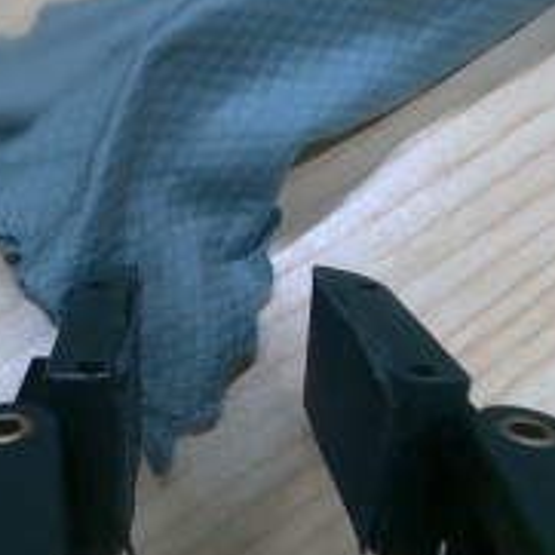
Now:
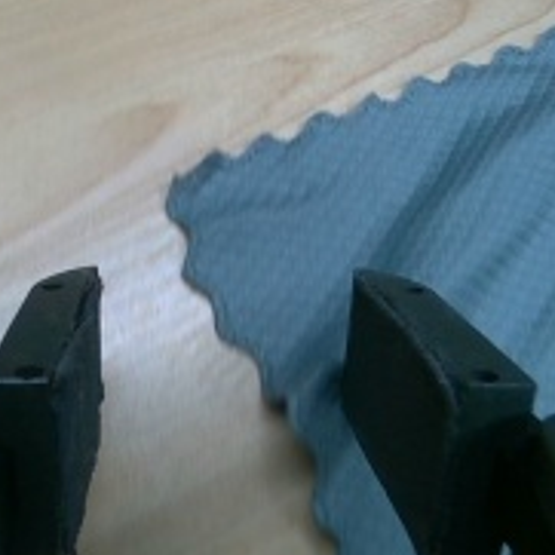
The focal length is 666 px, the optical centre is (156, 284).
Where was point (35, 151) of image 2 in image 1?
out of view
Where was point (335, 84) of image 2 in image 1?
out of view
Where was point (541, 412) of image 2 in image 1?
on the gripper
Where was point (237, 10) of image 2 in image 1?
out of view
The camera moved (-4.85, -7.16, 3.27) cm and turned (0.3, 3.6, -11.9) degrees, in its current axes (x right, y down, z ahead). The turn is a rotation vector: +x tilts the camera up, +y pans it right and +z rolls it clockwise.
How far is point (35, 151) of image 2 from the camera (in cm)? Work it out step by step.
In image 1: out of view, so can't triangulate
Depth ≈ 13.5 cm
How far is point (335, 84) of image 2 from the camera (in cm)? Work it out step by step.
In image 1: out of view, so can't triangulate
Depth ≈ 14.8 cm
